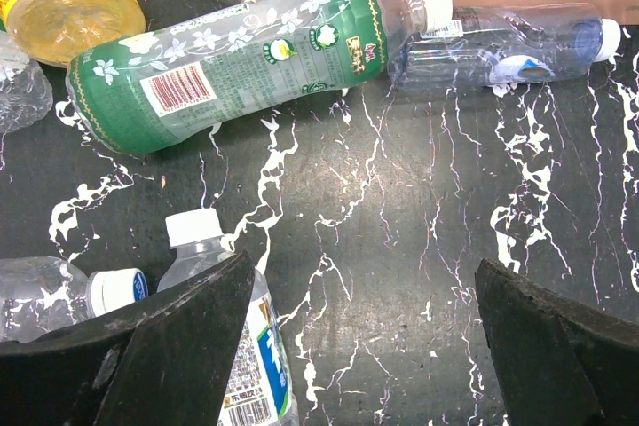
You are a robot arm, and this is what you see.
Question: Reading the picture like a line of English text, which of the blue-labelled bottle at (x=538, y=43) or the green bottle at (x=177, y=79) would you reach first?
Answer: the green bottle

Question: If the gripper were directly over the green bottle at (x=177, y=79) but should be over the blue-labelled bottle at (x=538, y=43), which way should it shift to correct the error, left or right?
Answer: right

